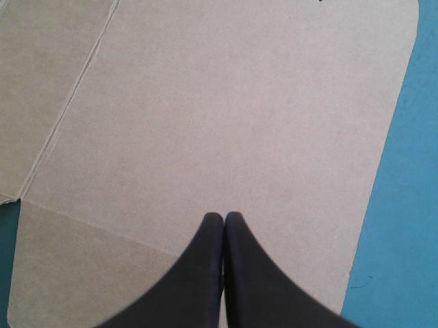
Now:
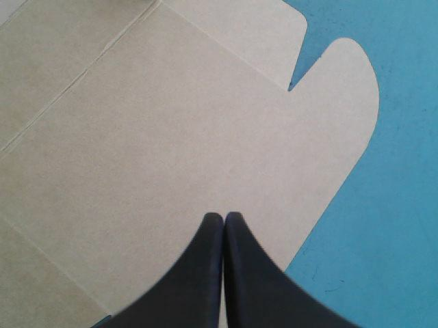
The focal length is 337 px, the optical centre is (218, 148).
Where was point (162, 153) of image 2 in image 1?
[176, 132]
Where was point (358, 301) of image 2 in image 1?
[386, 299]
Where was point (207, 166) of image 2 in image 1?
[226, 148]
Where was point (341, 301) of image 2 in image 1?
[368, 298]
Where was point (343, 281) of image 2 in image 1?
[371, 278]
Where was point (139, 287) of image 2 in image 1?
[151, 277]
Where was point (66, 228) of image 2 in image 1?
[72, 213]
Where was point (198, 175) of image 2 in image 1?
[216, 158]
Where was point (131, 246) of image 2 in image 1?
[142, 234]
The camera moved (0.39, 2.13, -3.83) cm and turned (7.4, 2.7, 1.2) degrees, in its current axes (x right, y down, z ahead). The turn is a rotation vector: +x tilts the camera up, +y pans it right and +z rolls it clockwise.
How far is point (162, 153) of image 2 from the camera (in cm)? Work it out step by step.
Match in image 1: (176, 132)
Lens distortion: small
With the camera's turn undone = (176, 132) rotated by (-7.4, -2.7, -1.2) degrees = (160, 177)
Disparity in y = 177 - 153 = 24 px
Pixels from centre = 177 - 148 = 29 px
Depth = (focal length * move down - pixels from centre * move ahead) / disparity = (337 * 2.13 - 29 * (-3.83)) / 24 = (717.81 - (-111.07)) / 24 = 828.88 / 24 = 34.5 cm
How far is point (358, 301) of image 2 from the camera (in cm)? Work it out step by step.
Match in image 1: (386, 299)
Lens distortion: small
With the camera's turn undone = (386, 299) rotated by (-7.4, -2.7, -1.2) degrees = (381, 347)
Disparity in y = 347 - 301 = 46 px
Pixels from centre = 347 - 148 = 199 px
Depth = (focal length * move down - pixels from centre * move ahead) / disparity = (337 * 2.13 - 199 * (-3.83)) / 46 = (717.81 - (-762.17)) / 46 = 1479.98 / 46 = 32.2 cm
